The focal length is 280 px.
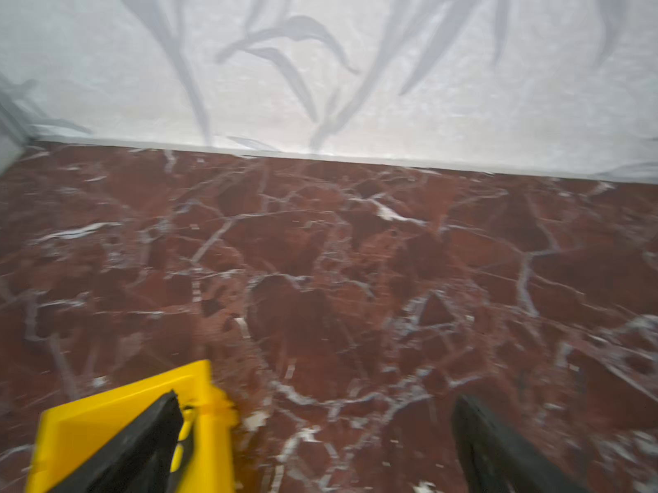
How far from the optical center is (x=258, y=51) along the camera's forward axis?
394mm

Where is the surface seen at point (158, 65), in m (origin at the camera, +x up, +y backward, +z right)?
(0.265, -0.419, -0.267)

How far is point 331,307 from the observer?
1.075 feet

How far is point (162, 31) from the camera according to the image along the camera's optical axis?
15.13 inches

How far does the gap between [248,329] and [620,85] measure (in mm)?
556

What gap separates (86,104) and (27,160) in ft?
0.468

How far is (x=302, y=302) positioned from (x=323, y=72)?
312 millimetres

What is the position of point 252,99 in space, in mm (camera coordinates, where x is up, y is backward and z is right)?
(224, -447, -126)

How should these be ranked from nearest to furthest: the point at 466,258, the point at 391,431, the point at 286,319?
the point at 391,431, the point at 286,319, the point at 466,258

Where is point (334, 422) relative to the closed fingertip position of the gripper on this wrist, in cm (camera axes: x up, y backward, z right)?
(-10.6, -17.1, 1.1)

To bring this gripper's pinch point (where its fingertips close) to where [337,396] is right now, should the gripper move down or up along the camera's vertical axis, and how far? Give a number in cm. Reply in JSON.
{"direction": "down", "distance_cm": 8.9}

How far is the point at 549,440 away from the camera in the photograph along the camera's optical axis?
262 mm

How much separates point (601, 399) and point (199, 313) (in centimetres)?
42.1

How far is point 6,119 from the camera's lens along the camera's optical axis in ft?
1.617

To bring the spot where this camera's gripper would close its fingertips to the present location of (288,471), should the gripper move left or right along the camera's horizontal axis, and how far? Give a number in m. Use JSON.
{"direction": "left", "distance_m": 0.030}

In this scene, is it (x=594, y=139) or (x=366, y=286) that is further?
(x=594, y=139)

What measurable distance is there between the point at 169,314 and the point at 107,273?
4.43 inches

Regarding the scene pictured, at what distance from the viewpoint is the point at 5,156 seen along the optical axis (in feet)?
1.676

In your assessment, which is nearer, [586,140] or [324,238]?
[324,238]

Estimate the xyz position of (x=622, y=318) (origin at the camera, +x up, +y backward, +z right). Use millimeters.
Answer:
(-75, -326, 324)

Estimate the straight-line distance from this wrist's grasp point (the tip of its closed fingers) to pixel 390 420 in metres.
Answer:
0.212

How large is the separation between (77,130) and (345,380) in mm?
666

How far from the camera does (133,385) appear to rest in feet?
0.677

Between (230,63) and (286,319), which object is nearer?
(286,319)

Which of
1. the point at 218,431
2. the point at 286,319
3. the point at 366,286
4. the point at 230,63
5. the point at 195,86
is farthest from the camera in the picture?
the point at 195,86

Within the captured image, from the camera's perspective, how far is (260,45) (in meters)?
0.388

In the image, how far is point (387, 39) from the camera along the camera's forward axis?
1.215 ft
